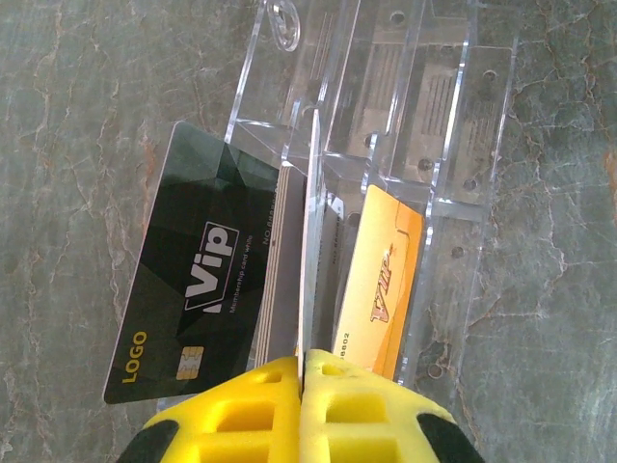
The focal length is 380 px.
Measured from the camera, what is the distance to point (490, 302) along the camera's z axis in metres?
0.19

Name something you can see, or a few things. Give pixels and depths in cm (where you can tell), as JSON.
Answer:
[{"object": "black VIP card", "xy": [198, 289], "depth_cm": 12.5}, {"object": "pale credit card", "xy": [308, 241]}, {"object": "clear acrylic stand", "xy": [424, 125]}, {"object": "gold card", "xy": [381, 284], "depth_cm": 15.5}]

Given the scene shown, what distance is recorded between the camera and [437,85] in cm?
21.4

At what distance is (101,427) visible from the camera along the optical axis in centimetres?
23.3

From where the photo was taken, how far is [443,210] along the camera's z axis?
0.665ft

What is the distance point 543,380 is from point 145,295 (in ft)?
0.60

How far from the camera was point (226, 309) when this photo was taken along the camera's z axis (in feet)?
0.45

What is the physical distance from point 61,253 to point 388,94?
242 mm

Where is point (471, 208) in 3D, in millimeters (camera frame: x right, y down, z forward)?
(89, -12, 200)

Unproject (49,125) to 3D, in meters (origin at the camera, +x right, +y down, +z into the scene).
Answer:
(-0.192, -0.080, 0.283)

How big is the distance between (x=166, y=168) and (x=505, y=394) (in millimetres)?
184

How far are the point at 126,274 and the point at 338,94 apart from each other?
6.95 inches

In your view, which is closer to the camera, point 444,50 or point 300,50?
point 444,50

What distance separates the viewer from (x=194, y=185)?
0.12 metres

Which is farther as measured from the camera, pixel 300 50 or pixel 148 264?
pixel 300 50

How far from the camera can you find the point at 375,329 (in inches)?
6.07

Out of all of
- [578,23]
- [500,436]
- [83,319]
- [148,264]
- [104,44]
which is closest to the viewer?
[148,264]

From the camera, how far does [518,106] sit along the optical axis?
20.2cm
